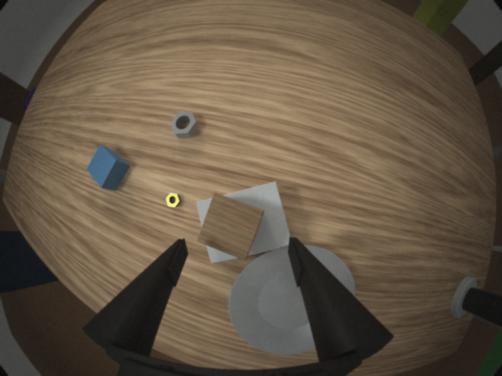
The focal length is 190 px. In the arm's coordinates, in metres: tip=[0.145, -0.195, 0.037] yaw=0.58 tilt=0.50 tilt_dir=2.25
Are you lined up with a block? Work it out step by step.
Block: at (230, 225)
Spot straight below the gripper: (239, 243)
Offset right in the image ≈ -0.006 m
Offset up in the image ≈ 0.015 m
Image right, in the arm's axes = (cos(yaw), sin(yaw)) = (cos(0.58), sin(0.58)) = (0.836, 0.548)
Image up, in the arm's axes = (-sin(yaw), cos(yaw)) = (-0.548, 0.836)
Move = offset right × image right + offset up × image up = -0.006 × (0.836, 0.548) + 0.015 × (-0.548, 0.836) = (-0.013, 0.009) m
Goal = tip + move = (0.145, -0.195) + (-0.013, 0.009) = (0.132, -0.186) m
Length of the move = √((-0.013)² + 0.009²) = 0.016 m
Lined up (within 0.02 m)? 0.016 < 0.02, so yes
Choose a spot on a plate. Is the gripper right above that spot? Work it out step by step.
Plate: at (278, 301)
Spot straight below the gripper: (239, 243)
Offset right in the image ≈ 0.036 m
Offset up in the image ≈ -0.087 m
Image right, in the arm's axes = (cos(yaw), sin(yaw)) = (cos(0.58), sin(0.58)) = (0.836, 0.548)
Image up, in the arm's axes = (-sin(yaw), cos(yaw)) = (-0.548, 0.836)
Move = offset right × image right + offset up × image up = 0.036 × (0.836, 0.548) + (-0.087) × (-0.548, 0.836) = (0.078, -0.053) m
Goal = tip + move = (0.145, -0.195) + (0.078, -0.053) = (0.223, -0.248) m
Length of the move = √(0.078² + (-0.053)²) = 0.094 m
Lined up (within 0.02 m)? 0.094 ≥ 0.02, so no
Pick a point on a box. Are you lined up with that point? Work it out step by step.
Box: at (270, 223)
Spot straight below the gripper: (239, 243)
Offset right in the image ≈ 0.025 m
Offset up in the image ≈ 0.013 m
Image right, in the arm's axes = (cos(yaw), sin(yaw)) = (cos(0.58), sin(0.58)) = (0.836, 0.548)
Image up, in the arm's axes = (-sin(yaw), cos(yaw)) = (-0.548, 0.836)
Move = offset right × image right + offset up × image up = 0.025 × (0.836, 0.548) + 0.013 × (-0.548, 0.836) = (0.014, 0.025) m
Goal = tip + move = (0.145, -0.195) + (0.014, 0.025) = (0.159, -0.170) m
Length of the move = √(0.014² + 0.025²) = 0.029 m
Lined up (within 0.02 m)? 0.029 ≥ 0.02, so no
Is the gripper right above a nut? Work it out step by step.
Nut: at (170, 198)
Spot straight below the gripper: (239, 243)
Offset right in the image ≈ -0.095 m
Offset up in the image ≈ 0.043 m
Image right, in the arm's axes = (cos(yaw), sin(yaw)) = (cos(0.58), sin(0.58)) = (0.836, 0.548)
Image up, in the arm's axes = (-sin(yaw), cos(yaw)) = (-0.548, 0.836)
Move = offset right × image right + offset up × image up = -0.095 × (0.836, 0.548) + 0.043 × (-0.548, 0.836) = (-0.103, -0.016) m
Goal = tip + move = (0.145, -0.195) + (-0.103, -0.016) = (0.042, -0.211) m
Length of the move = √((-0.103)² + (-0.016)²) = 0.104 m
Lined up (within 0.02 m)? 0.104 ≥ 0.02, so no
